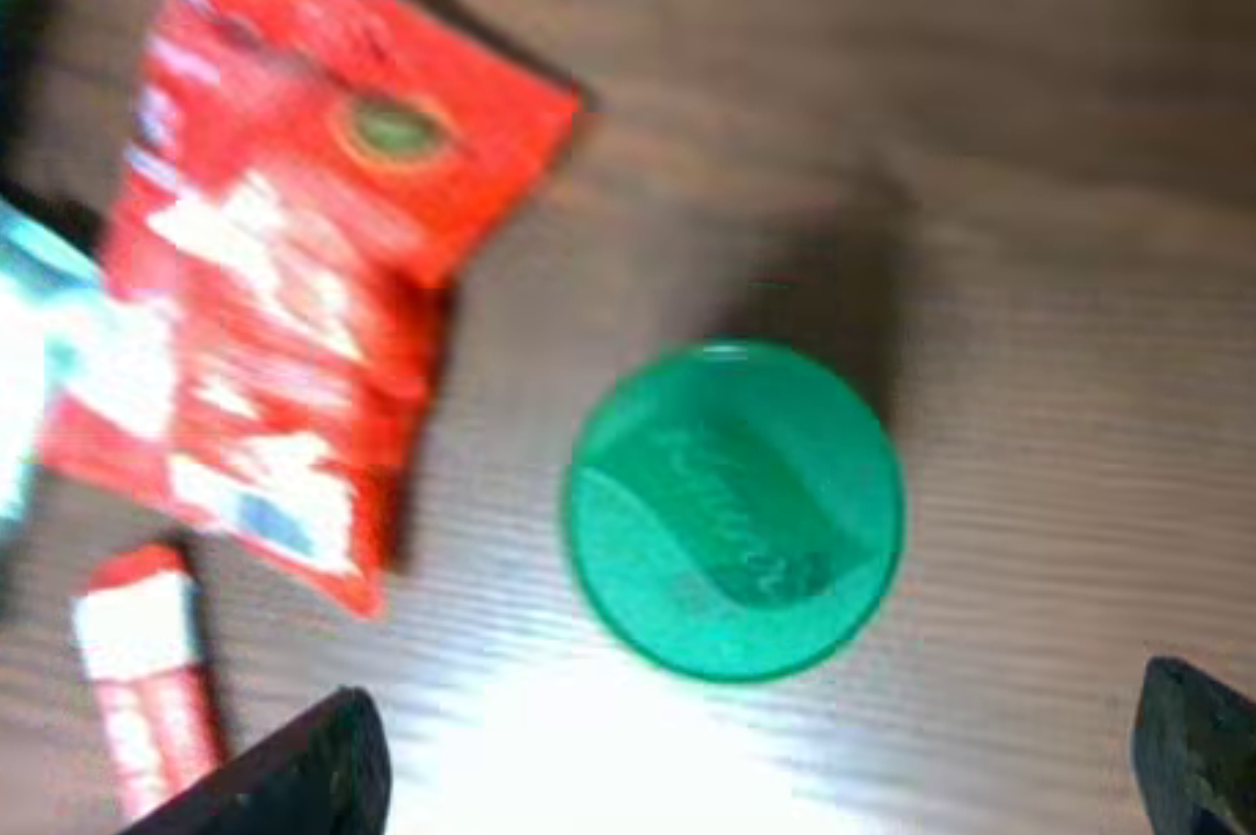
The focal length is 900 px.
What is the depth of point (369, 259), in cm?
21.7
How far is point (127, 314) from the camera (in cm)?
22.5
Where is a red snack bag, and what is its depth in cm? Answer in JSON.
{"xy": [347, 138], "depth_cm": 21.8}
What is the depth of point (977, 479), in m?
0.244
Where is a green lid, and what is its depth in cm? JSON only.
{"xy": [732, 487], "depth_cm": 16.3}
